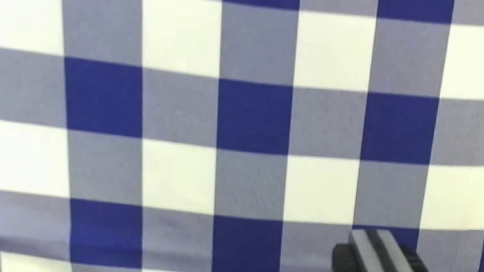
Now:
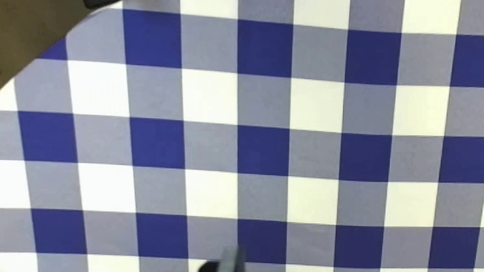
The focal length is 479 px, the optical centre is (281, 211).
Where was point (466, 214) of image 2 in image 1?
[418, 73]
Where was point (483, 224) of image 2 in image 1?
[444, 92]
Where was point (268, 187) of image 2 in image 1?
[111, 7]
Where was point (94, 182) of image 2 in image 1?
out of view
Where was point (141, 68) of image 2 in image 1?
out of view
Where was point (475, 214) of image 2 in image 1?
[432, 74]
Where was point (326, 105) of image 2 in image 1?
out of view
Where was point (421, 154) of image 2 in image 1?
out of view
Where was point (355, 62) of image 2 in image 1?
out of view
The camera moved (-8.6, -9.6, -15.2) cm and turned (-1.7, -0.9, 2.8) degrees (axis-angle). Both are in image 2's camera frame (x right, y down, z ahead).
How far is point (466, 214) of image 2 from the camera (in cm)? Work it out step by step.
Match in image 1: (418, 73)
Lens distortion: small
Corrected for the turn = (418, 73) rotated by (1.7, 0.9, -2.8) degrees = (420, 50)
Disparity in y = 50 - 214 = -164 px
Pixels from centre = 50 - 211 = -161 px
Depth = (focal length * move down - pixels from centre * move ahead) / disparity = (479 * (-9.6) - (-161) * (-15.2)) / (-164) = (-4598.4 - 2447.2) / (-164) = -7045.6 / (-164) = 43.0 cm
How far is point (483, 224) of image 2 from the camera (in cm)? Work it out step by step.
Match in image 1: (444, 92)
Lens distortion: small
Corrected for the turn = (444, 92) rotated by (1.7, 0.9, -2.8) degrees = (447, 68)
Disparity in y = 68 - 224 = -156 px
Pixels from centre = 68 - 211 = -143 px
Depth = (focal length * move down - pixels from centre * move ahead) / disparity = (479 * (-9.6) - (-143) * (-15.2)) / (-156) = (-4598.4 - 2173.6) / (-156) = -6772 / (-156) = 43.4 cm
